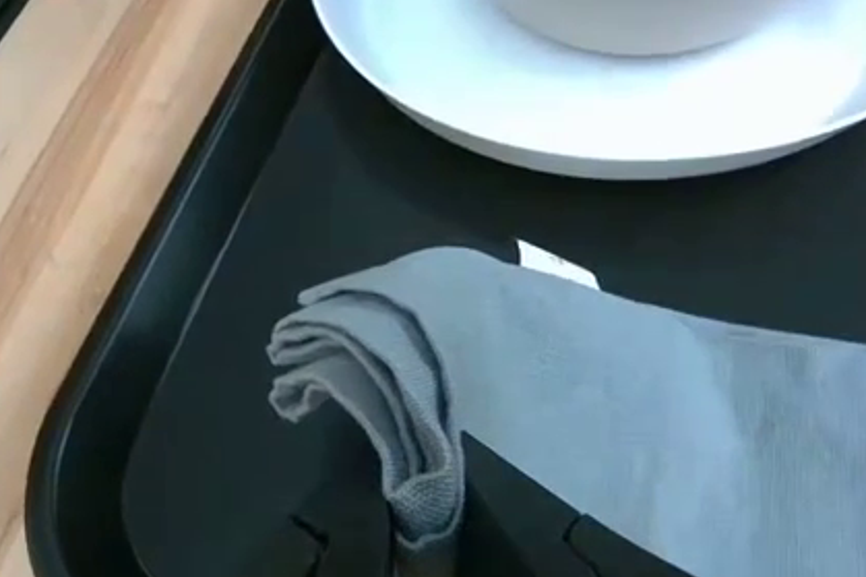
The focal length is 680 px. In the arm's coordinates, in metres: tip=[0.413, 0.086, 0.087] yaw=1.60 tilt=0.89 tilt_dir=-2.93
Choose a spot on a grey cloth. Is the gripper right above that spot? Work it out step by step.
Grey cloth: at (798, 460)
Going straight down, the gripper lands at: (431, 470)
Gap right in the picture ≈ 0.087 m
Gap up in the picture ≈ 0.025 m
Picture right, in the arm's axes = (cos(yaw), sin(yaw)) = (cos(1.60), sin(1.60)) = (-0.029, 1.000)
Picture up, in the arm's axes = (-sin(yaw), cos(yaw)) = (-1.000, -0.029)
Move = gap right * picture right + gap up * picture up = 0.087 * (-0.029, 1.000) + 0.025 * (-1.000, -0.029) = (-0.028, 0.086) m
New position = tip + move = (0.413, 0.086) + (-0.028, 0.086) = (0.385, 0.172) m
Length of the move = sqrt((-0.028)^2 + 0.086^2) = 0.090 m
Lined up (within 0.02 m)? 0.090 >= 0.02, so no
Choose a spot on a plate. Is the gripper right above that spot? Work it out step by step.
Plate: at (565, 110)
Going straight down, the gripper lands at: (431, 470)
Gap right in the picture ≈ 0.047 m
Gap up in the picture ≈ 0.167 m
Picture right, in the arm's axes = (cos(yaw), sin(yaw)) = (cos(1.60), sin(1.60)) = (-0.029, 1.000)
Picture up, in the arm's axes = (-sin(yaw), cos(yaw)) = (-1.000, -0.029)
Move = gap right * picture right + gap up * picture up = 0.047 * (-0.029, 1.000) + 0.167 * (-1.000, -0.029) = (-0.168, 0.042) m
New position = tip + move = (0.413, 0.086) + (-0.168, 0.042) = (0.245, 0.128) m
Length of the move = sqrt((-0.168)^2 + 0.042^2) = 0.173 m
Lined up (within 0.02 m)? 0.173 >= 0.02, so no
